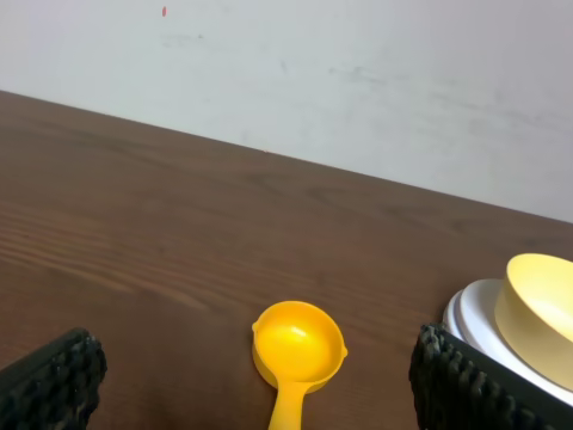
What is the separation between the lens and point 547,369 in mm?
286

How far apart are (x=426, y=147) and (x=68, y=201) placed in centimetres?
50.0

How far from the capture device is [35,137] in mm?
483

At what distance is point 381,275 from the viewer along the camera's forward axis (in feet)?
1.351

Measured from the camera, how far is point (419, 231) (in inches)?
20.07

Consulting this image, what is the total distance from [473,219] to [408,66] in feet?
0.777

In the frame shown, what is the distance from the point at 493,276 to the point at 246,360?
32.1 cm

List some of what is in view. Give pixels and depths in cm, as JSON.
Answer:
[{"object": "scoop", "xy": [296, 350], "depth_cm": 29.3}]

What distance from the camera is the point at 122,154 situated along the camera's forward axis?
500 millimetres

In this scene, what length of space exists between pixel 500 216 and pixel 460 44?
10.24 inches

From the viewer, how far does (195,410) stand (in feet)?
0.800

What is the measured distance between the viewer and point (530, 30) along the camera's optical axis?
1.721ft

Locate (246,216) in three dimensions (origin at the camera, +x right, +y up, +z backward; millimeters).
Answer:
(-47, -2, -445)

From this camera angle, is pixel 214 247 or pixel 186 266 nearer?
pixel 186 266

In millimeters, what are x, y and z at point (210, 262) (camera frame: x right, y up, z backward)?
(-73, -45, -365)

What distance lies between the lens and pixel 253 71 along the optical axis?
55.6 centimetres

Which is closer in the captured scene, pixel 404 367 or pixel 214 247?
pixel 404 367

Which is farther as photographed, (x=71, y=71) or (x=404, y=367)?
(x=71, y=71)
